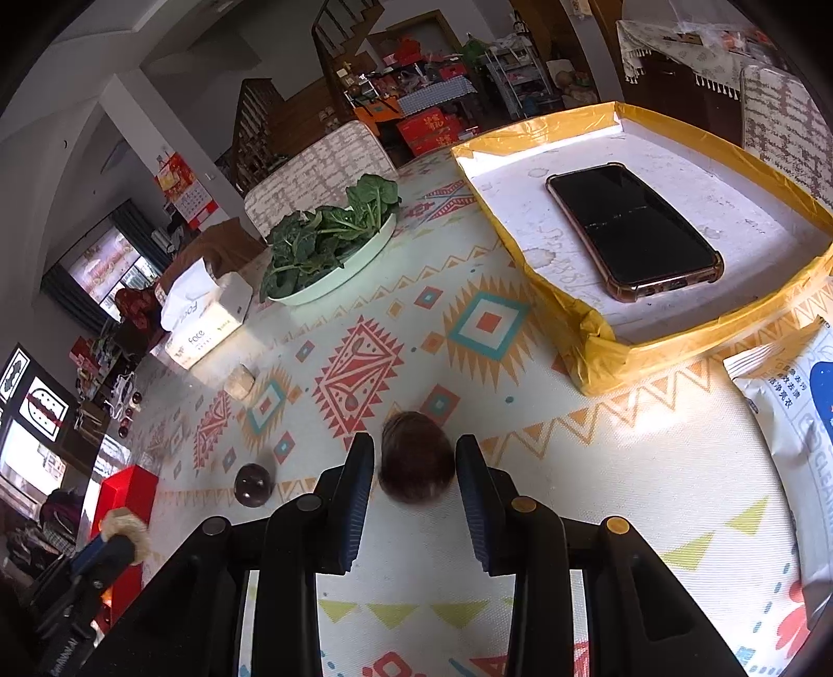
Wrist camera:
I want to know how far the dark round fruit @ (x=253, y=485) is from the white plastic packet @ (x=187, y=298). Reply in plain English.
The direct distance between the dark round fruit @ (x=253, y=485) and the white plastic packet @ (x=187, y=298) works out to 342 millimetres.
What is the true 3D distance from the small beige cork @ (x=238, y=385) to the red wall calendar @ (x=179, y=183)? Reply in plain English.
The small beige cork @ (x=238, y=385) and the red wall calendar @ (x=179, y=183) are 2713 millimetres apart.
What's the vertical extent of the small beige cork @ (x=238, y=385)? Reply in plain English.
In this pose, the height of the small beige cork @ (x=238, y=385) is 18 millimetres.
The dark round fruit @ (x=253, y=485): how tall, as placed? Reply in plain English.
The dark round fruit @ (x=253, y=485) rises 23 millimetres from the table.
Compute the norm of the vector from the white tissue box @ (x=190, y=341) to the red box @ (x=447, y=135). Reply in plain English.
The Euclidean distance from the white tissue box @ (x=190, y=341) to the red box @ (x=447, y=135) measures 2006 millimetres.
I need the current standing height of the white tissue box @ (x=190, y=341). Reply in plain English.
As it sits, the white tissue box @ (x=190, y=341) is 48 millimetres tall.
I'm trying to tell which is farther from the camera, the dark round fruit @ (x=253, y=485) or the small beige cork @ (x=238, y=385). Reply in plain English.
Between the dark round fruit @ (x=253, y=485) and the small beige cork @ (x=238, y=385), the more distant from the lens is the small beige cork.
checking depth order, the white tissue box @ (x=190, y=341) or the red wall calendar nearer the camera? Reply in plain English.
The nearer to the camera, of the white tissue box @ (x=190, y=341) and the red wall calendar, is the white tissue box.
